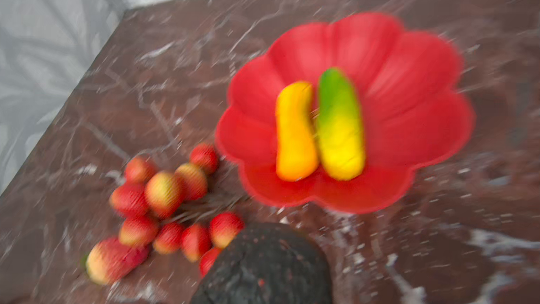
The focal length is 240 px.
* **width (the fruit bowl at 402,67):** 0.248 m.
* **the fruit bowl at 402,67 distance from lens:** 0.270 m.
